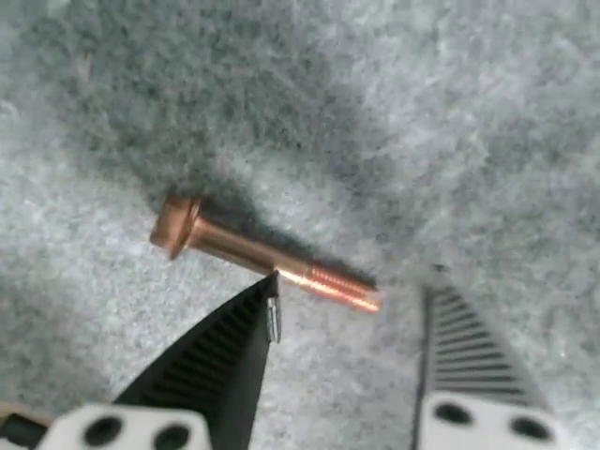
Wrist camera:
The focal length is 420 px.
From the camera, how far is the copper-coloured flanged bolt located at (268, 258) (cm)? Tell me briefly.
Approximately 12.4 cm.
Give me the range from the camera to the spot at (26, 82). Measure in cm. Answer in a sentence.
That's 11.0 cm.
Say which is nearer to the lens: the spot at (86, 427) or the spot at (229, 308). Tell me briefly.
The spot at (86, 427), by the look of it.
